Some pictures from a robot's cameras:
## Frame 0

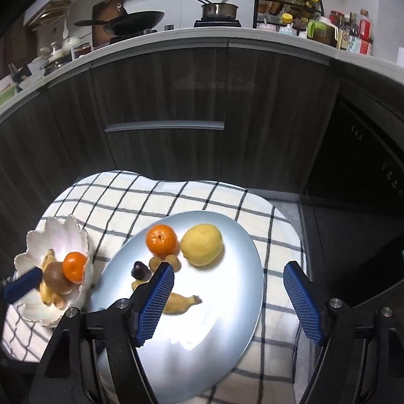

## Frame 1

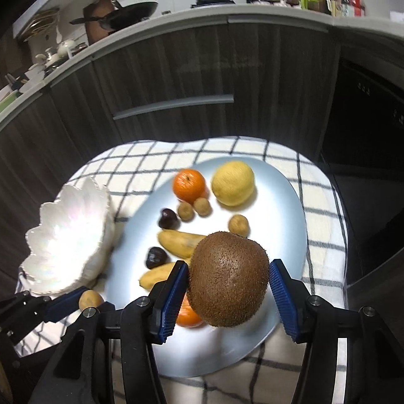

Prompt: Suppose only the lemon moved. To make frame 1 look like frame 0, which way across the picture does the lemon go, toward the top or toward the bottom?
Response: toward the bottom

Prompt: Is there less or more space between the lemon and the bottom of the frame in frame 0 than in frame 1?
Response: less

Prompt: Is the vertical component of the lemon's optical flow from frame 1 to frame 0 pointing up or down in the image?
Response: down

